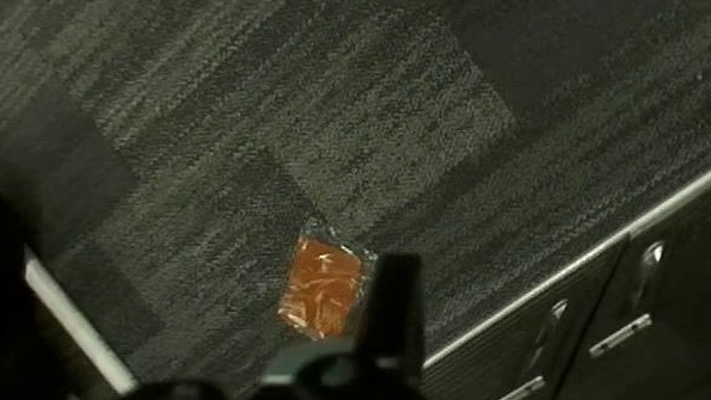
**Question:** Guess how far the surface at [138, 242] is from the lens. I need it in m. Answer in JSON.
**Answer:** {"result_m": 1.456}

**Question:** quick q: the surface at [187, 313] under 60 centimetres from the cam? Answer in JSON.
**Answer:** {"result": false}

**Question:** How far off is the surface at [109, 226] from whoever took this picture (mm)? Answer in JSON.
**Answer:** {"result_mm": 1469}

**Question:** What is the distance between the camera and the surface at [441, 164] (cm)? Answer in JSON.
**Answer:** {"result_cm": 122.2}

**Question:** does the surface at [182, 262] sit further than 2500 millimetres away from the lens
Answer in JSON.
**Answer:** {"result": false}

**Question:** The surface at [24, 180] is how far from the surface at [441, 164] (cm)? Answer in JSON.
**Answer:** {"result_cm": 69.7}

